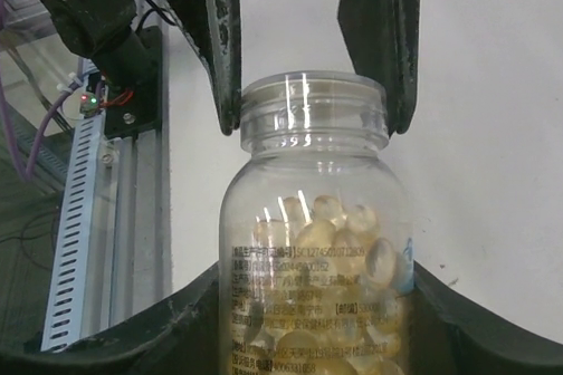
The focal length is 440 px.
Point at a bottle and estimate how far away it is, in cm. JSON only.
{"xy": [315, 309], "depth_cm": 9.2}
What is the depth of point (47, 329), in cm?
39.2
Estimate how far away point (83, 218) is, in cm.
45.6
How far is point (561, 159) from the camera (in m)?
0.38
